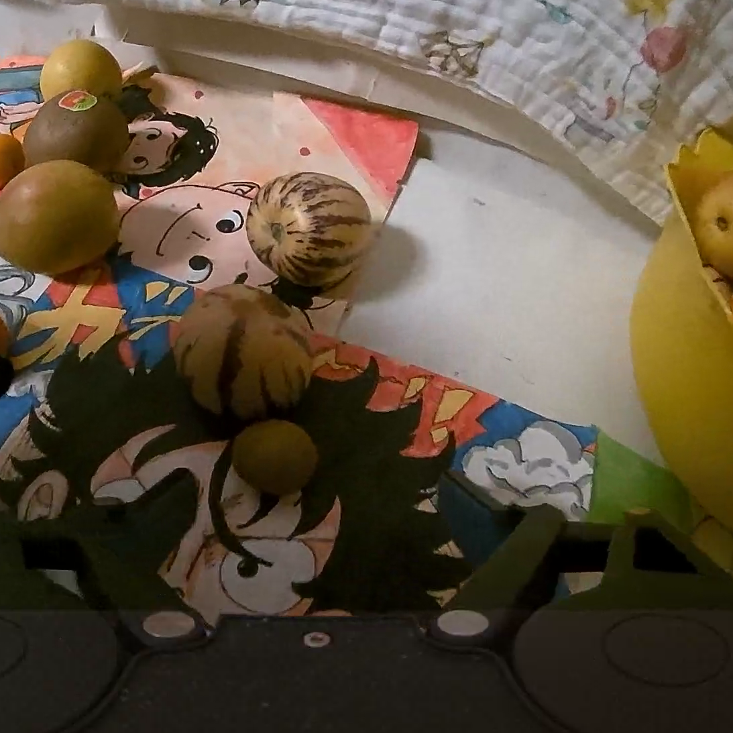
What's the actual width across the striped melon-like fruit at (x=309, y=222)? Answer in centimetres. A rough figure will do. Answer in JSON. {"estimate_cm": 5}
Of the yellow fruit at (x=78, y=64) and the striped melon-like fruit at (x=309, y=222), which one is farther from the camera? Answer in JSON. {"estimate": "yellow fruit"}
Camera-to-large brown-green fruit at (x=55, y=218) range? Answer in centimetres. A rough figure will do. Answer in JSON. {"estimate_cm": 19}
